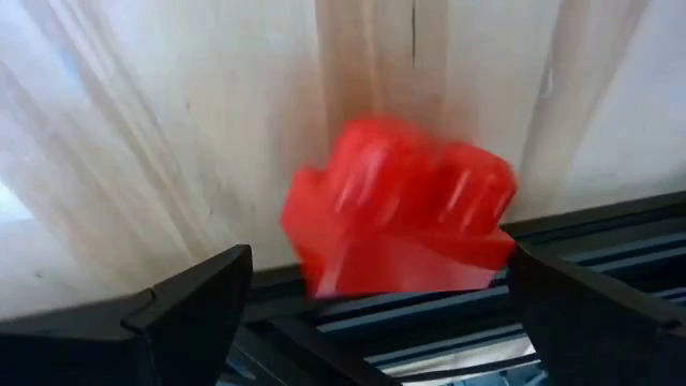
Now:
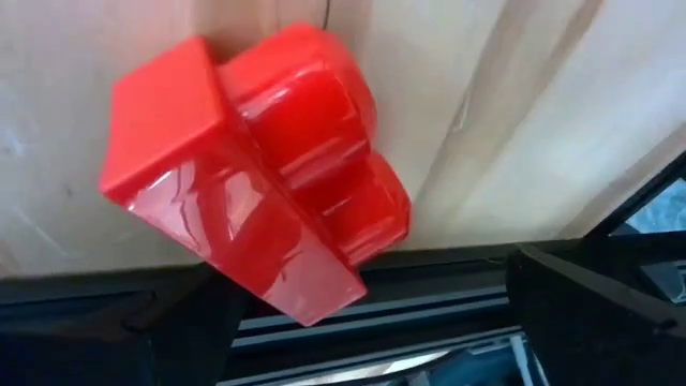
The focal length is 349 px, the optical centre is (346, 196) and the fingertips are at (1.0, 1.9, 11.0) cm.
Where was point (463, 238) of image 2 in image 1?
[578, 202]
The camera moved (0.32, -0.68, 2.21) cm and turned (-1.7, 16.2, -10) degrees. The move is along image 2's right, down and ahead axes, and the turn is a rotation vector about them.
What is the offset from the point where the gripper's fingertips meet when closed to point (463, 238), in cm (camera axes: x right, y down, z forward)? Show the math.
Match in image 1: (578, 202)
Lens distortion: small
With the camera's turn undone = (578, 202) rotated by (1.7, -16.2, 10) degrees = (453, 219)
Disparity in y = 219 - 238 = -19 px
Pixels from centre = 219 - 196 = 23 px
Depth = (focal length · move down - pixels from centre · move ahead) / disparity = (349 · (-0.68) - 23 · 2.21) / (-19) = (-237.32 - 50.83) / (-19) = -288.15 / (-19) = 15.2 cm
Right of the camera = (x - centre x) · depth / focal length = (463 - 346) · 15.2 / 349 = 5.1 cm
Down from the camera = (y - centre y) · depth / focal length = (238 - 196) · 15.2 / 349 = 1.8 cm
From the fingertips = (right, down, depth) - fingertips = (5.1, 1.8, 15.2) - (1.0, 1.9, 11.0) = (4.1, -0.1, 4.2) cm
If I closed now, would that point be between the fingertips? no
